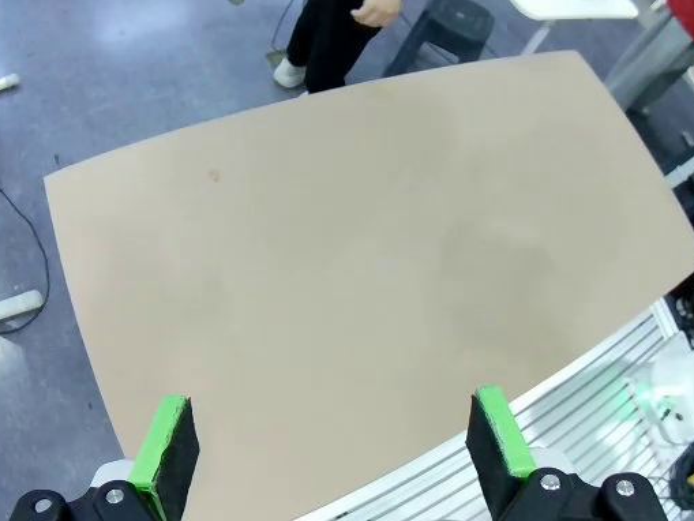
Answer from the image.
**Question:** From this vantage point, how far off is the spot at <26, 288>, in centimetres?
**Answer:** Close to 142.1 centimetres.

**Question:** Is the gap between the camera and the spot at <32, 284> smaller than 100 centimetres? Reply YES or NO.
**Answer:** NO

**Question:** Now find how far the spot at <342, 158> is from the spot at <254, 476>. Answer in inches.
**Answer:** Somewhere around 19.7 inches.

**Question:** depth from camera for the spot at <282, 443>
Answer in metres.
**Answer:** 0.614 metres or so.

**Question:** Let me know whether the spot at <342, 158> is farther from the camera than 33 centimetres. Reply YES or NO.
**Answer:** YES

